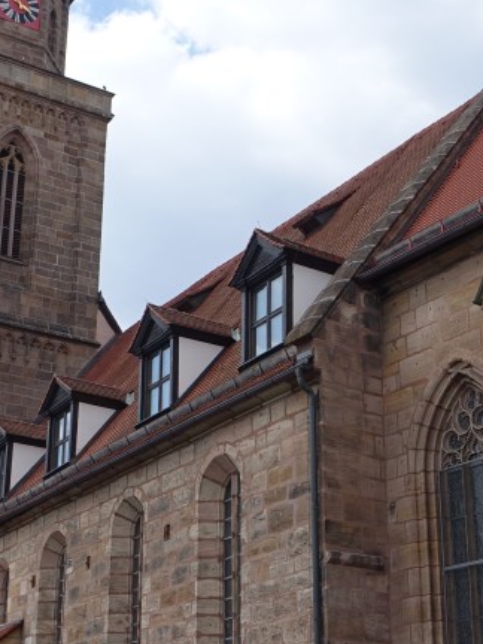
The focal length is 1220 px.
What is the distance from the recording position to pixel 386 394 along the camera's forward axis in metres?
15.8

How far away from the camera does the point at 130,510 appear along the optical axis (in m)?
19.9

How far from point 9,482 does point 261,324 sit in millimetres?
10887

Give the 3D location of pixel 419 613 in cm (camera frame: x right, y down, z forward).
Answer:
(210, 344, 1425)

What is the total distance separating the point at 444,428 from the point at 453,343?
1051mm

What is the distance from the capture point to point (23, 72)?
3379 centimetres

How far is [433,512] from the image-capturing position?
14.7m

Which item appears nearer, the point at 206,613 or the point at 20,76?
the point at 206,613

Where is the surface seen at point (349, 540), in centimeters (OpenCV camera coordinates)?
(132, 266, 1476)

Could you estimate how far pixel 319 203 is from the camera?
21.9 meters

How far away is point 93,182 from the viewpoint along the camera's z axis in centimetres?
3456

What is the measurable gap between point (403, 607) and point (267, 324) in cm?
485

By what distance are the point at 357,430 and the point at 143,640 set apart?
211 inches

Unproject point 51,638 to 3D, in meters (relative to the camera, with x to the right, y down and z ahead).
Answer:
(-3.41, 5.69, 21.82)

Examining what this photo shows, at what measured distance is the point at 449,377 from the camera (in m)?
14.9

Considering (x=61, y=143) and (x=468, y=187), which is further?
(x=61, y=143)

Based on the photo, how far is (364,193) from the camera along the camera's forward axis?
2070 centimetres

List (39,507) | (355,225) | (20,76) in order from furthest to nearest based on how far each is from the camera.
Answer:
1. (20,76)
2. (39,507)
3. (355,225)

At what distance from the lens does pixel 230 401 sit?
16.6 meters

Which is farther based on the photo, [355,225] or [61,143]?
[61,143]

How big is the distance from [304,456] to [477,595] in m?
2.78

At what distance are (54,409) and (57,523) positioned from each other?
10.2 ft

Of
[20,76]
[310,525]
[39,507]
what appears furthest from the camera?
[20,76]
